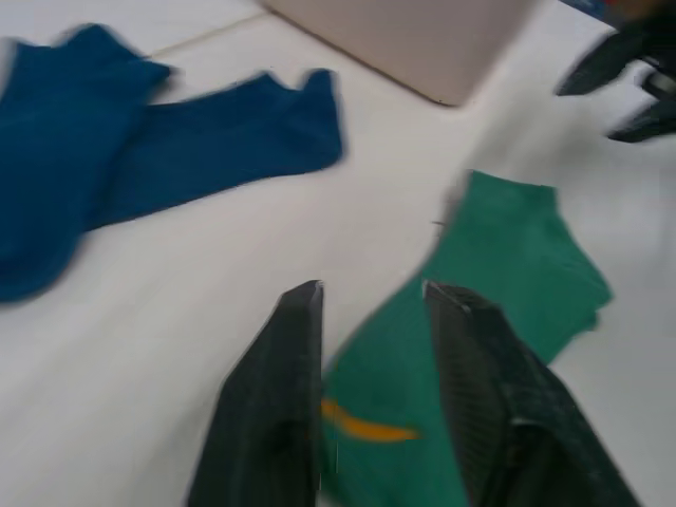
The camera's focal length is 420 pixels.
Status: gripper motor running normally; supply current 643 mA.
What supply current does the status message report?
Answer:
The reported supply current is 643 mA.
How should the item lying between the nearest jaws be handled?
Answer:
Pinch the fabric gently and lift slowly
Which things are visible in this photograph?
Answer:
Green sock, blue sock-like fabric, beige container, dark gripper jaws
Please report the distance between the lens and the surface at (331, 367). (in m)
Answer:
0.166 metres
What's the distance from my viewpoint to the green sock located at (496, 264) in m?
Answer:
0.230 metres
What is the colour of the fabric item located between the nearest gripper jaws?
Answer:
Green, with an orange patch
